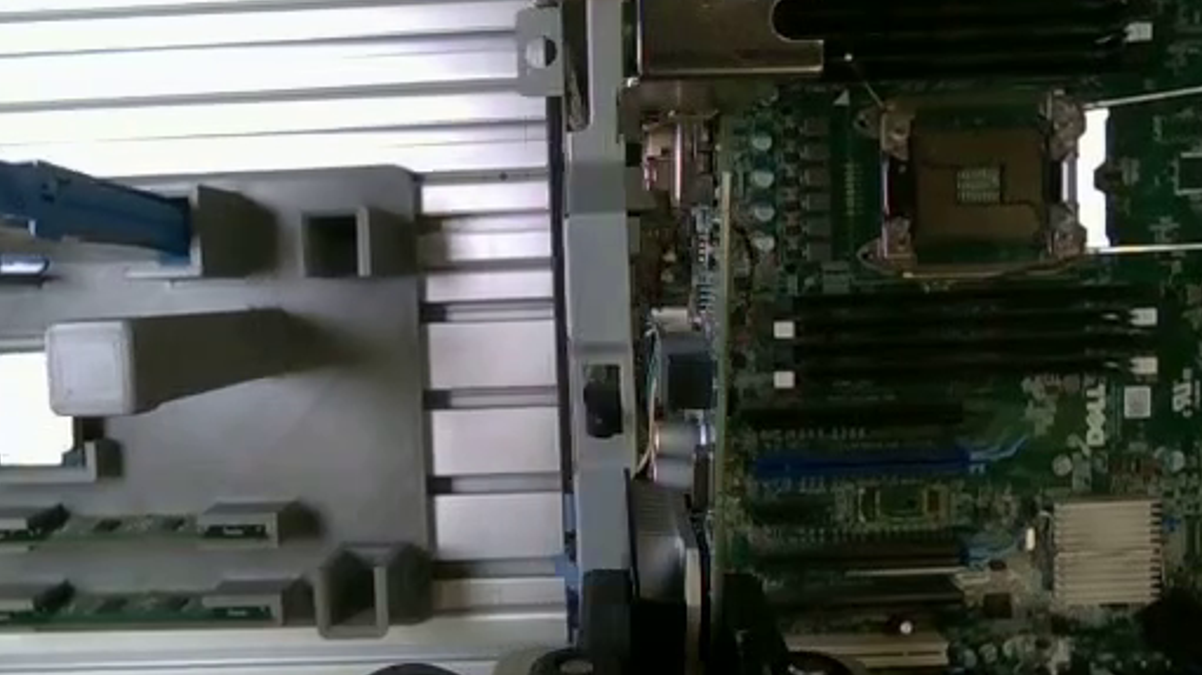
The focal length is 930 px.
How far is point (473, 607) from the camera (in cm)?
42.6
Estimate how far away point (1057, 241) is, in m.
0.384
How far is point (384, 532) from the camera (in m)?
0.420
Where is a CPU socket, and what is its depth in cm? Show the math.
Location: (982, 177)
Opposite edges: (885, 190), (1073, 183)
Span in pixels = sqrt((1073 - 885)^2 + (190 - 183)^2) = 188 px
Real span: about 7.7 cm
Distance from the camera = focal length * real span / span in pixels = 930 * 7.7 / 188 = 38.1 cm
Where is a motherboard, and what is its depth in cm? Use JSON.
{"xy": [1007, 304], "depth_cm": 38.9}
